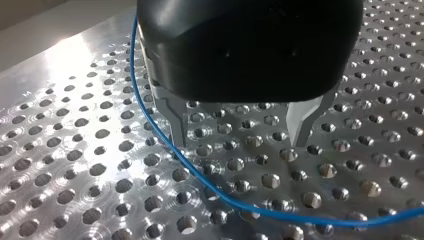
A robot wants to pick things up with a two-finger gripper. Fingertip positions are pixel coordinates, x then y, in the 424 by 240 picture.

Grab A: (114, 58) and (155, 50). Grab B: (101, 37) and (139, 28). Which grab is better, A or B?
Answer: A

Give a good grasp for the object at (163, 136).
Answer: [[116, 79], [153, 70]]

